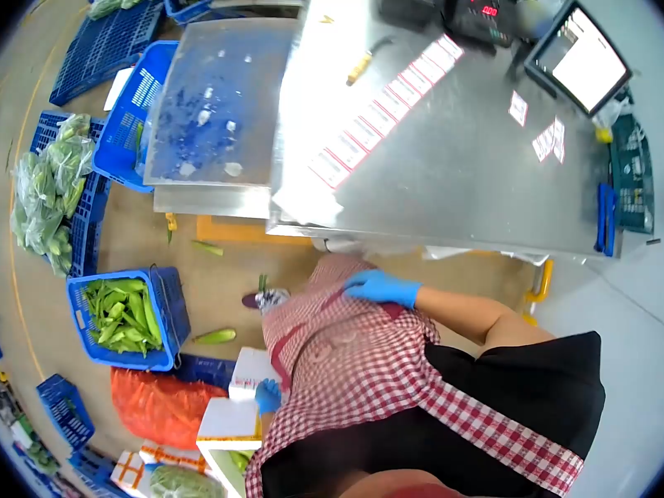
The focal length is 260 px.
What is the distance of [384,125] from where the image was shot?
18.43 inches

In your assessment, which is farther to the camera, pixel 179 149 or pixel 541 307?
pixel 541 307

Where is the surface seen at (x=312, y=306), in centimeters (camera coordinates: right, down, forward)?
(-5.3, 15.5, 67.5)

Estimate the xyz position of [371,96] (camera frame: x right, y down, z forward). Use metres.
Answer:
(0.080, -0.317, 0.461)

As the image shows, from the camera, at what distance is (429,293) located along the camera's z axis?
1.274 ft

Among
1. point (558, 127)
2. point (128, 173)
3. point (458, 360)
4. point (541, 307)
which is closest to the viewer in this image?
point (458, 360)

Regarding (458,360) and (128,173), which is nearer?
(458,360)

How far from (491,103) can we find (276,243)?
1.126 m

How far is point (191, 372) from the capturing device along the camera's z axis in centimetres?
108.4

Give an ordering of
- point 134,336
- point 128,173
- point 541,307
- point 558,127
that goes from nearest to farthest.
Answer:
1. point 558,127
2. point 134,336
3. point 128,173
4. point 541,307

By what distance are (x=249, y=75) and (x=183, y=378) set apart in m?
1.365

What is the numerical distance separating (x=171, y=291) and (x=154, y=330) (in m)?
0.213

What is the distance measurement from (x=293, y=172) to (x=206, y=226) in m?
0.900

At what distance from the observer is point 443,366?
11.81 inches

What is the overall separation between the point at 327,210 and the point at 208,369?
46.32 inches

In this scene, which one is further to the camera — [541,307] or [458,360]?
[541,307]

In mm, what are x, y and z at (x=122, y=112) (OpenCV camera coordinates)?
(-1036, -663, 791)

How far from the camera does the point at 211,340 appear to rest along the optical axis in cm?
120.3

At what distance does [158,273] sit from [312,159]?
2.980ft

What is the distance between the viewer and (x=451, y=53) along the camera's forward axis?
0.458 meters

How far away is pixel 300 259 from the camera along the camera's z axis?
4.430 ft

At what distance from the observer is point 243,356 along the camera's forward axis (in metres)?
1.045

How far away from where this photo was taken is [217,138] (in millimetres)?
609
